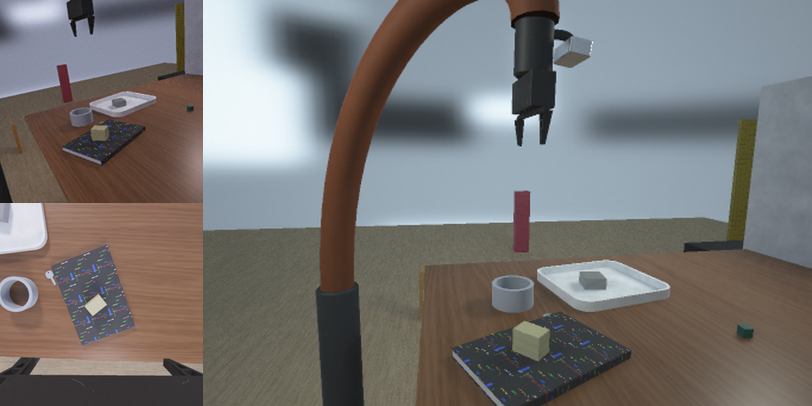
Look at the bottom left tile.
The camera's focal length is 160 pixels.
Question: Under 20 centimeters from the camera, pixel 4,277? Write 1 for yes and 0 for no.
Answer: 0

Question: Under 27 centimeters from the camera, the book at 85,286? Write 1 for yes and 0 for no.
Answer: 0

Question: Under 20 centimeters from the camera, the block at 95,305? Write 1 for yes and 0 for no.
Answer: 0

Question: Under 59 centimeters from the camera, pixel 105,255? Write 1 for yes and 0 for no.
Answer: 1

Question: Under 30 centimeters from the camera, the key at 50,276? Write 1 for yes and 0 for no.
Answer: 0

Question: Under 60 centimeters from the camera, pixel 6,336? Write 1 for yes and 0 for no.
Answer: 1

